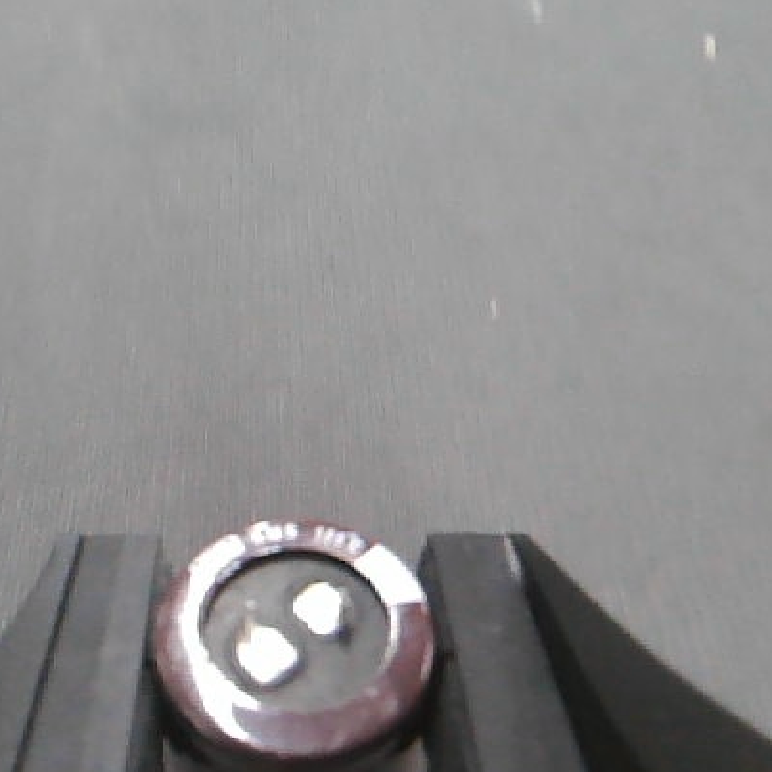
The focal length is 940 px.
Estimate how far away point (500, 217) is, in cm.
43.4
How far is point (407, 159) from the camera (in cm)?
45.8
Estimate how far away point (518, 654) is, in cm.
9.0
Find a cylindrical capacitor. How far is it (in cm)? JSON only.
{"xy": [295, 631], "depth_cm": 9.5}
